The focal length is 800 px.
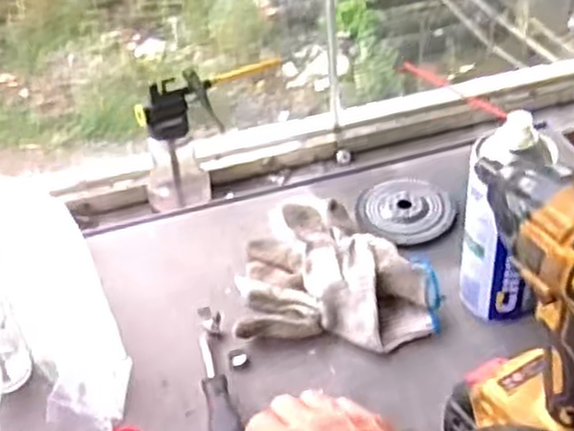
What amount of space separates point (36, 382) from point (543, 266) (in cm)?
43.1

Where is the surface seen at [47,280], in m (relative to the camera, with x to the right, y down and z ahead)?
(-0.213, 0.058, 0.729)

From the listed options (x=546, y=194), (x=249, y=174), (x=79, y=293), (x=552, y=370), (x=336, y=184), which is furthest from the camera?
(x=249, y=174)

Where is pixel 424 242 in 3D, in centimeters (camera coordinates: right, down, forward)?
(13.1, 2.5, 74.8)

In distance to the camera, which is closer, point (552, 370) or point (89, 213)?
point (552, 370)

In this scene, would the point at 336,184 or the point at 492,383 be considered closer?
the point at 492,383

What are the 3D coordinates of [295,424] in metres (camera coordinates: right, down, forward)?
(0.006, 0.133, 0.503)

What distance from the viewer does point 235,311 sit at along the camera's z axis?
0.697 m

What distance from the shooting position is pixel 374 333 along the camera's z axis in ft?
2.107

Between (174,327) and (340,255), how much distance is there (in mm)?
156

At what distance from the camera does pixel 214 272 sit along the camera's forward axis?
73.4 cm

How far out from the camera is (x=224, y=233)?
2.530 feet

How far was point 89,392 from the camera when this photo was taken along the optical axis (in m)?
0.631

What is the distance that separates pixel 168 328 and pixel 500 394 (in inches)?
11.96

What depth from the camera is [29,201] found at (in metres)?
0.826

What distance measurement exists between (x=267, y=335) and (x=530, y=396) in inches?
9.86

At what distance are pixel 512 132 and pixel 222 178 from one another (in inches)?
16.07

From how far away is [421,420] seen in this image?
591mm

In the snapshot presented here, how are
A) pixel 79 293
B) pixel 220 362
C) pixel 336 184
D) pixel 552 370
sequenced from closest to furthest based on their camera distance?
1. pixel 552 370
2. pixel 220 362
3. pixel 79 293
4. pixel 336 184

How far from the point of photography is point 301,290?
673 millimetres

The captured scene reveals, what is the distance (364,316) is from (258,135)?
33.1cm

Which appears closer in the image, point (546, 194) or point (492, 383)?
point (546, 194)

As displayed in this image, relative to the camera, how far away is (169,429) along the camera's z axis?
611 mm
